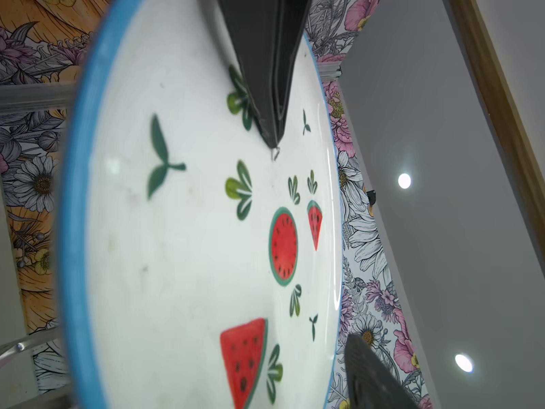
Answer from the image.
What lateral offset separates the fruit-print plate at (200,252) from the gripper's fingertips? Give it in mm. 21 millimeters left
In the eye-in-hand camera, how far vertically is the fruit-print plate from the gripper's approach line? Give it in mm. 49 millimeters up
